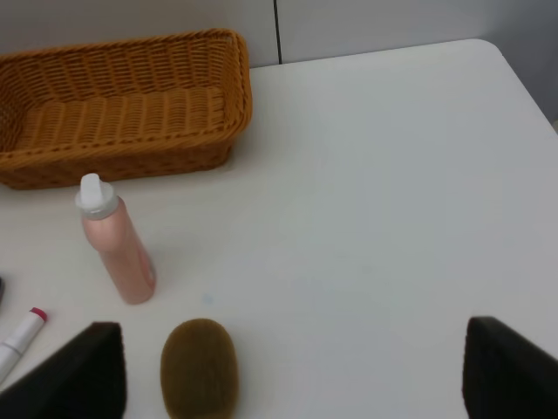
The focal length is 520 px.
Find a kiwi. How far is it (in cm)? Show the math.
Position in the image: (198, 367)
Endpoints: (160, 368), (238, 368)
Size in pixels = 238 - 160 = 78 px
True size ≈ 5.4 cm
Depth = focal length · true size / size in pixels = 520 · 5.4 / 78 = 36.0 cm
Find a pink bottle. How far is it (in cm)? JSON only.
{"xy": [118, 243], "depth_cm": 38.4}
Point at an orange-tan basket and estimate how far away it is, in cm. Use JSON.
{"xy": [121, 105], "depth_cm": 62.7}
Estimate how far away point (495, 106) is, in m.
0.571
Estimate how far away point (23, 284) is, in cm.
46.8
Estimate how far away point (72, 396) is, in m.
0.094
